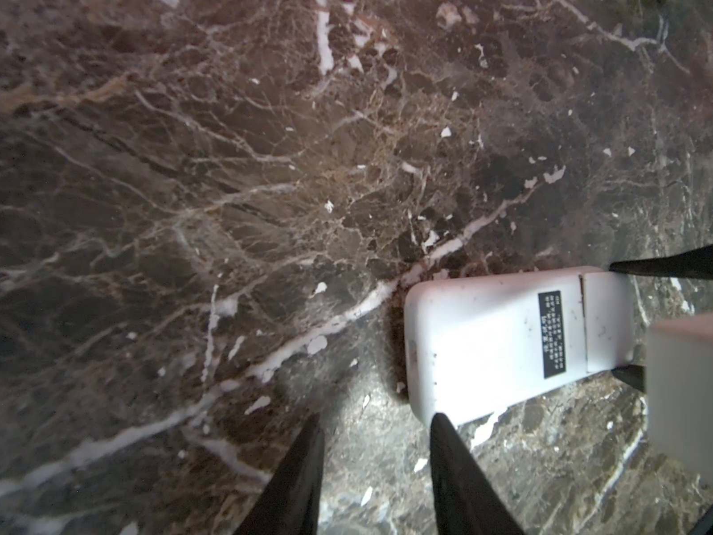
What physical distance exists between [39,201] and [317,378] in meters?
0.10

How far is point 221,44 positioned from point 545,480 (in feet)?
0.80

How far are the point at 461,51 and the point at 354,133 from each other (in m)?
0.08

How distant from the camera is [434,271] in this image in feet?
0.46

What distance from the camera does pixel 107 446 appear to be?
9.8 cm

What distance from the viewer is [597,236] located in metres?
0.18

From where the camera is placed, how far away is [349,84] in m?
0.13

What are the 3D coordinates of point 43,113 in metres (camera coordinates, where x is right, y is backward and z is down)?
(-0.094, -0.095, -0.044)

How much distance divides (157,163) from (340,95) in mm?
74

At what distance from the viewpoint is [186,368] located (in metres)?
0.10

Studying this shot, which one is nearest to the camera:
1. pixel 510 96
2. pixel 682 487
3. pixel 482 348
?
pixel 482 348

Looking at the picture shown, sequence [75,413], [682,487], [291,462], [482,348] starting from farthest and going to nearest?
[682,487], [482,348], [75,413], [291,462]

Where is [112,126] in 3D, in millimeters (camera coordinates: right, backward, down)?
(-79, -101, -43)

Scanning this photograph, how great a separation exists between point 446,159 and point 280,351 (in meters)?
0.11

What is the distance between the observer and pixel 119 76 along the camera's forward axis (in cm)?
10.2

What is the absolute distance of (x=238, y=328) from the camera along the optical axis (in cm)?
11.1

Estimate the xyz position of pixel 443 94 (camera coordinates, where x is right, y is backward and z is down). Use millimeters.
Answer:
(44, -146, -81)

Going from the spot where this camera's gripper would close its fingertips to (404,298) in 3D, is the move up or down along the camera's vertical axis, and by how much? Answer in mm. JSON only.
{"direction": "up", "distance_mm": 35}

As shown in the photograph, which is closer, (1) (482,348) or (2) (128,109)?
(2) (128,109)

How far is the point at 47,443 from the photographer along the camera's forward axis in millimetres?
93

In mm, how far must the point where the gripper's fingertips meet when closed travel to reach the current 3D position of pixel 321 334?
39

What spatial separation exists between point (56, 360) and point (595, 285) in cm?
22.1

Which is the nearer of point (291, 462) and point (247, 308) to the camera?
point (291, 462)

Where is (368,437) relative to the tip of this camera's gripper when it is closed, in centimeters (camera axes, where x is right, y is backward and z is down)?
(0.0, -3.0, 1.7)

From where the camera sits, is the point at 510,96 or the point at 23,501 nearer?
the point at 23,501

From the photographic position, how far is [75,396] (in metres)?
0.10

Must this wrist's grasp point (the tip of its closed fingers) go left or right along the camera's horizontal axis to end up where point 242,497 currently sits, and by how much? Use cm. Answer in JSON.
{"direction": "left", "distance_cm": 4.4}
